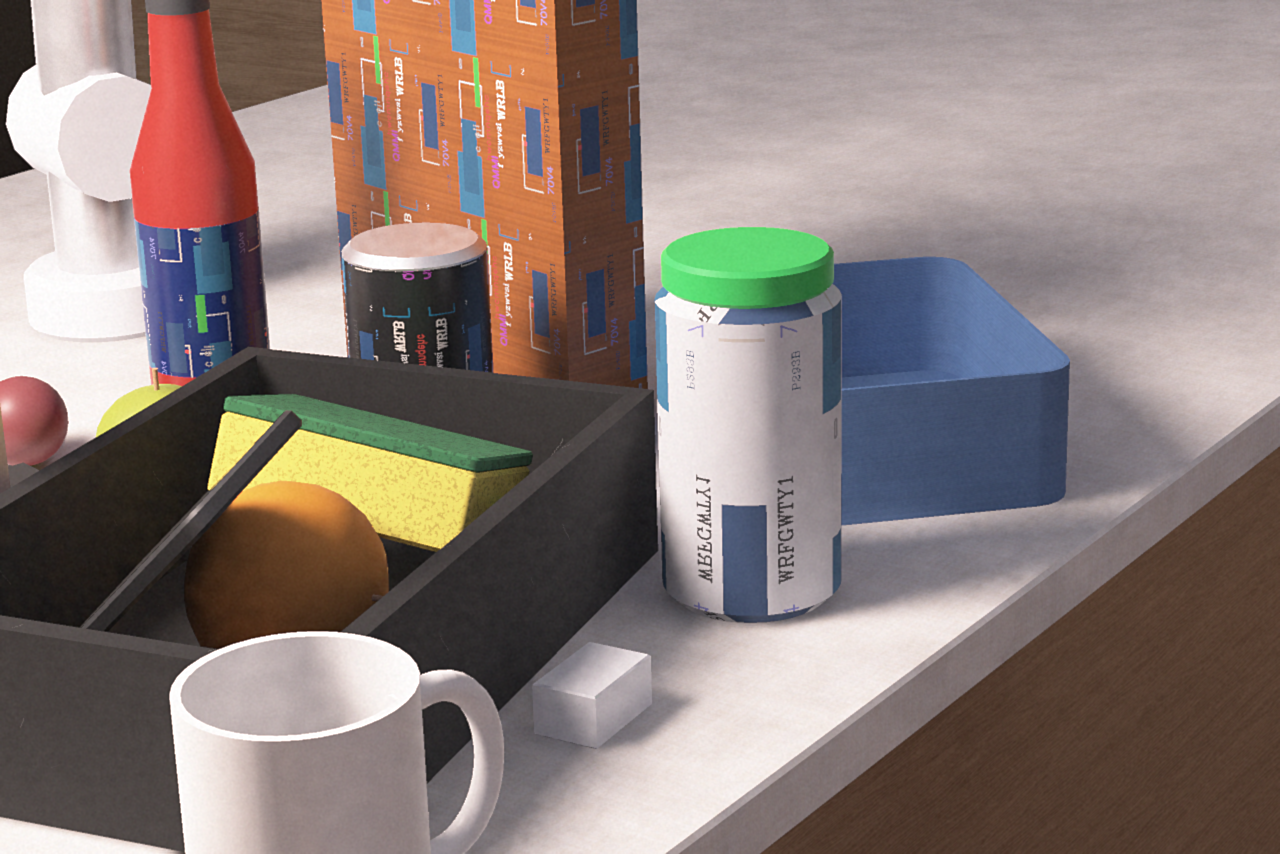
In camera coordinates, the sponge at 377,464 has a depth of 100.5 cm.
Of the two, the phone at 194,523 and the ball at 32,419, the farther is the ball.
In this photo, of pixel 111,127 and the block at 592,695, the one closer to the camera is the block at 592,695.
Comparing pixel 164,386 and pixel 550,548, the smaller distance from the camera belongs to pixel 550,548.
